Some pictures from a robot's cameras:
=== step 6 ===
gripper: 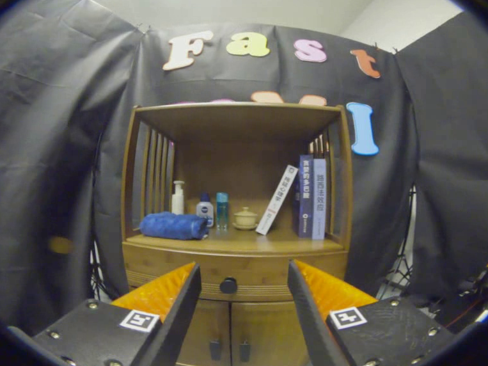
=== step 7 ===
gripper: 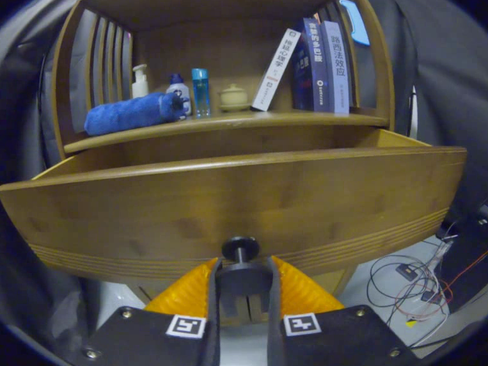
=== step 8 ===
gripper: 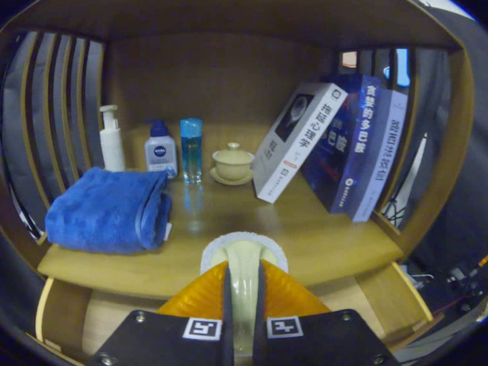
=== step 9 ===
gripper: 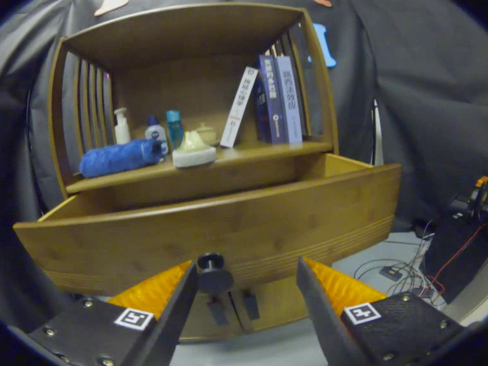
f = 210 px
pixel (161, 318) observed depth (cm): 7.0
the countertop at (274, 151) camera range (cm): 36.9
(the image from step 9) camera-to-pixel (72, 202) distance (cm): 28.9
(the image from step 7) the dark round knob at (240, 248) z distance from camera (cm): 13.9
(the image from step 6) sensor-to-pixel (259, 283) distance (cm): 40.7
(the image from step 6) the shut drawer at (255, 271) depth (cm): 41.1
